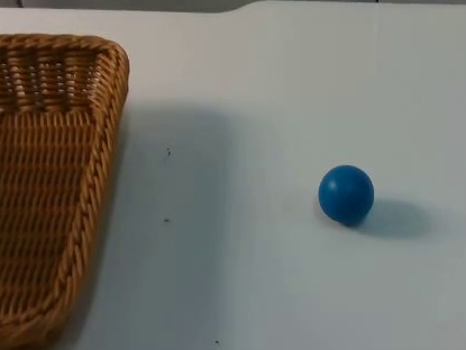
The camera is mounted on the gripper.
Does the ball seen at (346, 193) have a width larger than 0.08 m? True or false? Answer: False
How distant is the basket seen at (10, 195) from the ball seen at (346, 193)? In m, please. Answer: 0.260 m
